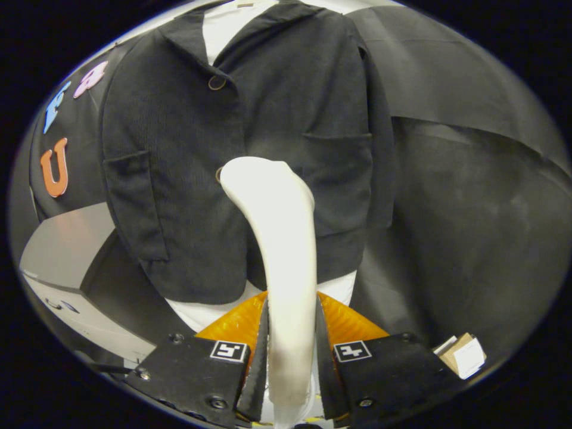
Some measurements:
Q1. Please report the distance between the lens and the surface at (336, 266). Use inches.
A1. Its depth is about 10.0 in.

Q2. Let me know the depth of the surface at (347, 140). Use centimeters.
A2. 18.5 cm.

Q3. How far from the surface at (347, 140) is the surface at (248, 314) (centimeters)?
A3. About 20.3 cm.

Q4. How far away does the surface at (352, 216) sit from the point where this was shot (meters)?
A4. 0.232 m.

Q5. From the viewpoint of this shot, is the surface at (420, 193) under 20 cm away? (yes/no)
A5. no

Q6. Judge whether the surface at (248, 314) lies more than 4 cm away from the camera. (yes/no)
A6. yes

